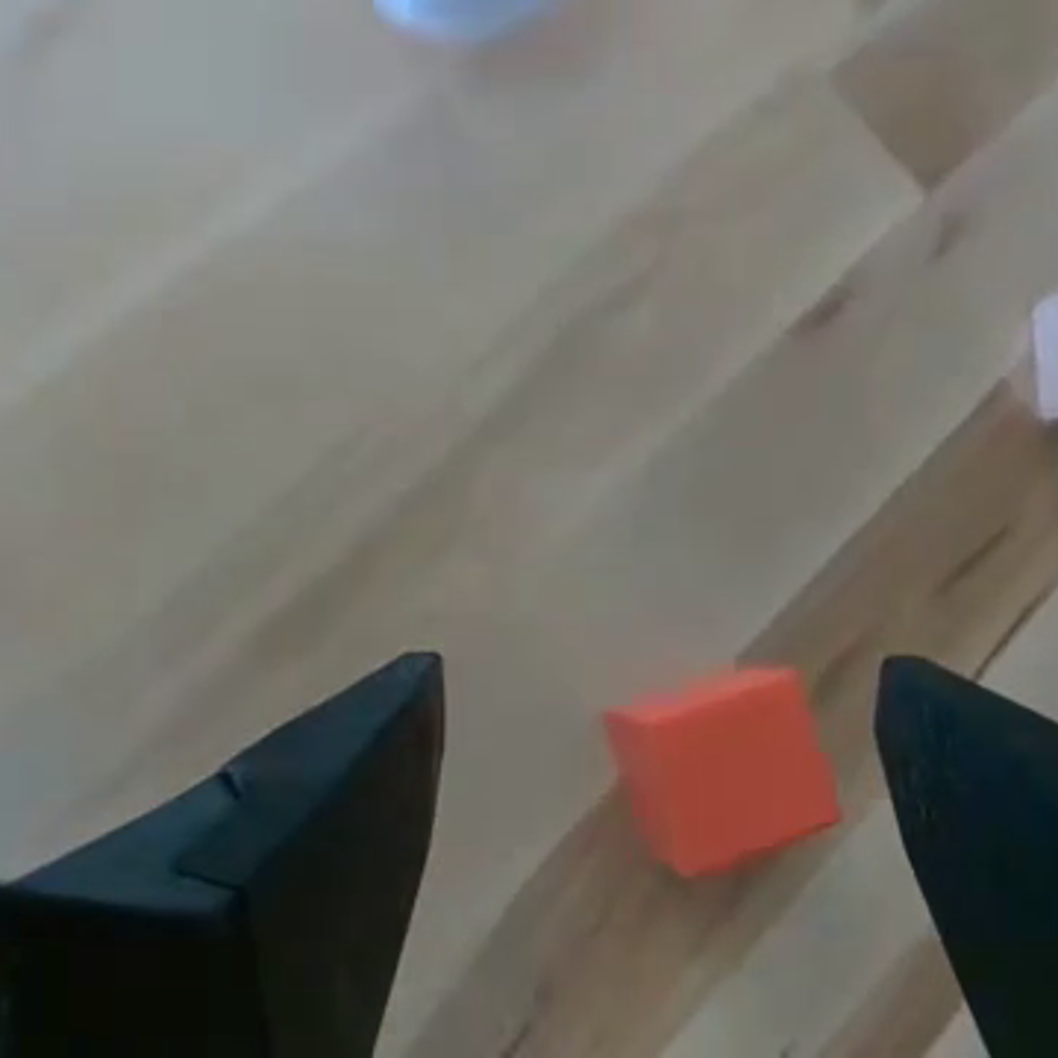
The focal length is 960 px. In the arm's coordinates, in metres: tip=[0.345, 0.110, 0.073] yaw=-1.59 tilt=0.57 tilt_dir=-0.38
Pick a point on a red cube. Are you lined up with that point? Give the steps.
Red cube: at (718, 771)
Spot straight below the gripper: (553, 709)
Offset right in the picture ≈ 0.025 m
Offset up in the picture ≈ -0.012 m
Picture right, in the arm's axes = (cos(yaw), sin(yaw)) = (cos(-1.59), sin(-1.59)) = (-0.019, -1.000)
Picture up, in the arm's axes = (-sin(yaw), cos(yaw)) = (1.000, -0.019)
Move = offset right × picture right + offset up × picture up = 0.025 × (-0.019, -1.000) + (-0.012) × (1.000, -0.019) = (-0.012, -0.025) m
New position = tip + move = (0.345, 0.110) + (-0.012, -0.025) = (0.333, 0.085) m
Distance to move = √((-0.012)² + (-0.025)²) = 0.028 m
Lined up (within 0.02 m)? 0.028 ≥ 0.02, so no
